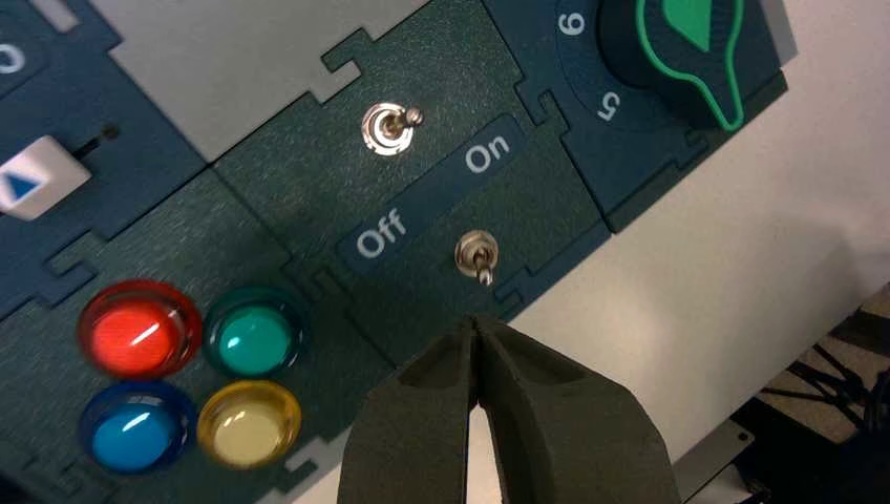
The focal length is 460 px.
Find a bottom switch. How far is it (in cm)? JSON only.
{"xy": [478, 255], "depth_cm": 16.5}
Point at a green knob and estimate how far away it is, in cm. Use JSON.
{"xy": [682, 42], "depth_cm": 14.7}
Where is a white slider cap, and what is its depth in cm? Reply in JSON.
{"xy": [38, 176], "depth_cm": 11.1}
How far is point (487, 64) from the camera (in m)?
0.15
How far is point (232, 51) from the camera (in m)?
0.13
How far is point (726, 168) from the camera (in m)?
0.30
